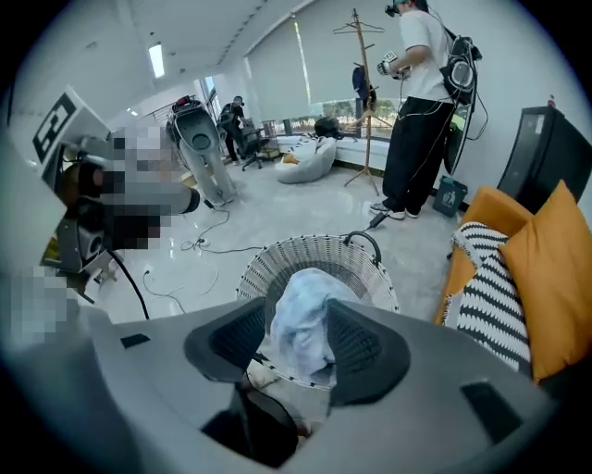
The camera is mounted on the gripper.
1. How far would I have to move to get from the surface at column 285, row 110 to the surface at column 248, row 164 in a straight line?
1.25 metres.
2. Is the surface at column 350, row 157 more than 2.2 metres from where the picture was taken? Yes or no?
No.
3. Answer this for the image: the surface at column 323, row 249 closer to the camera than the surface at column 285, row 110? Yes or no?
Yes.
